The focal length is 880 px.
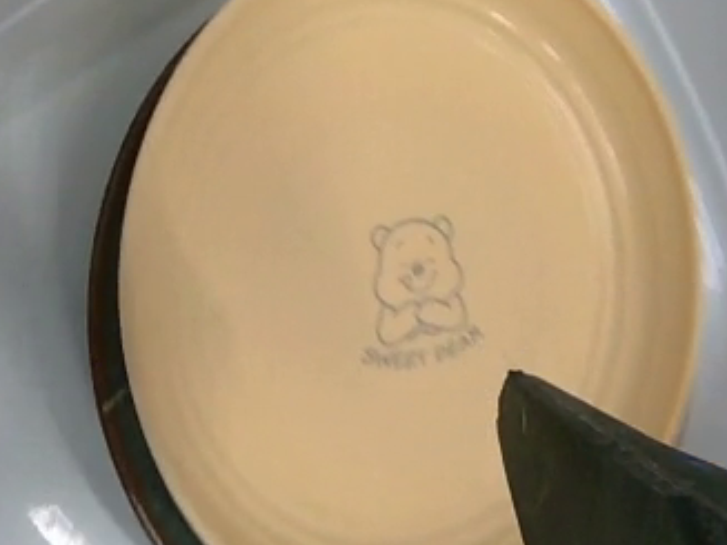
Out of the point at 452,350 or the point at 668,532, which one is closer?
the point at 668,532

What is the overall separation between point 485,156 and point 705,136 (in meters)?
0.108

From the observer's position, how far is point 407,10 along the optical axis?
249 mm

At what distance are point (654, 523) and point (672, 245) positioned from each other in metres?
0.215

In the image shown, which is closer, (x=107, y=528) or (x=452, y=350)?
(x=107, y=528)

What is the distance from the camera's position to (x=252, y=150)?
0.222 meters

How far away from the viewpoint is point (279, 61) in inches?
8.81

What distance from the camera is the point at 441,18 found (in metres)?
0.257

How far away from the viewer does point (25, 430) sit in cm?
21.8

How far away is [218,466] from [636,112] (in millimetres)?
174

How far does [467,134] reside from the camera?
0.889 ft

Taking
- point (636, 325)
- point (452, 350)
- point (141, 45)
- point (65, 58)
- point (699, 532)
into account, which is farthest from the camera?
point (636, 325)

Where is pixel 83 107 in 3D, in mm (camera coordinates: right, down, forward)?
(-76, -44, 229)

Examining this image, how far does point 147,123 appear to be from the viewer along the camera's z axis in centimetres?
20.6

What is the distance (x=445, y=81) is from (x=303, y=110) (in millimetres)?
52

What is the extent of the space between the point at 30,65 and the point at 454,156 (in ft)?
0.416

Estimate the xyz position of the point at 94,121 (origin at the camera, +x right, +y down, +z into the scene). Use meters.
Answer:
(-0.073, -0.041, 0.231)

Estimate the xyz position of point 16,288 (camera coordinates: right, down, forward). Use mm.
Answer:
(-90, 4, 218)

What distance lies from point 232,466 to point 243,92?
9.4 cm

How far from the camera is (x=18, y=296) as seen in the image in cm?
21.8

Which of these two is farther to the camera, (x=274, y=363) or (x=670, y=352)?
(x=670, y=352)

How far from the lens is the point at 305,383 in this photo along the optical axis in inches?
9.39

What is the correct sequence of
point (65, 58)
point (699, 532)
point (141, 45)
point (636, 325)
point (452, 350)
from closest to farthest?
point (699, 532)
point (65, 58)
point (141, 45)
point (452, 350)
point (636, 325)
